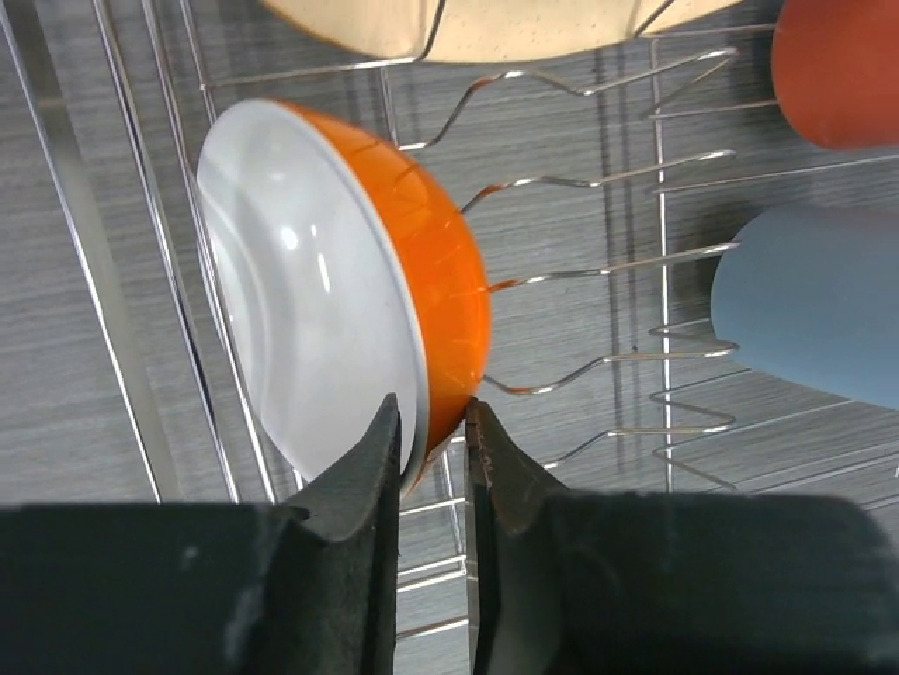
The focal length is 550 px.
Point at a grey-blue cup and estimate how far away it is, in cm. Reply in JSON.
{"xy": [806, 291], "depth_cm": 20.1}
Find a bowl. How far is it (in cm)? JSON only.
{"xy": [351, 273], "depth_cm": 18.3}
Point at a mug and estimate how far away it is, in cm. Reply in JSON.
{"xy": [835, 52], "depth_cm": 20.3}
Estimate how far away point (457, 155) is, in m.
0.233
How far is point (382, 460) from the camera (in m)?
0.098
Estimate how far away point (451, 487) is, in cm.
27.4
